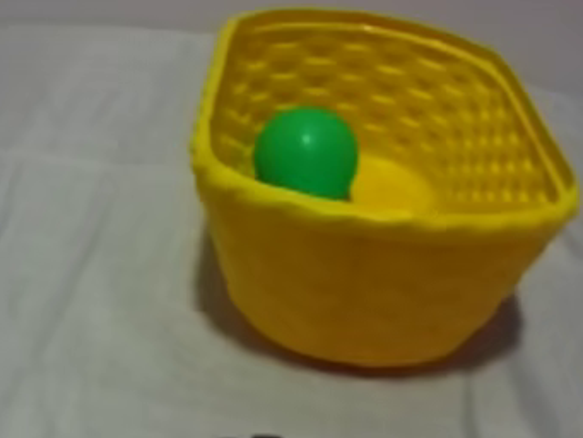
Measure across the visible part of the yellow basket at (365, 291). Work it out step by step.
Actual size ≈ 16.4 cm
Opposite edges: (191, 152), (557, 233)
Apparent size = sqrt((557 - 191)^2 + (233 - 152)^2) = 375 px
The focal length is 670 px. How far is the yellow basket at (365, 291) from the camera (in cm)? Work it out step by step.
Depth = focal length * actual size / apparent size = 670 * 16.4 / 375 = 29.3 cm
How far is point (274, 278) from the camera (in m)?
0.296
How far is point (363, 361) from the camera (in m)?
0.330
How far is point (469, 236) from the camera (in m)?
0.259
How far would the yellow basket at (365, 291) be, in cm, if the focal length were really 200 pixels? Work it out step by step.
Depth = focal length * actual size / apparent size = 200 * 16.4 / 375 = 8.7 cm
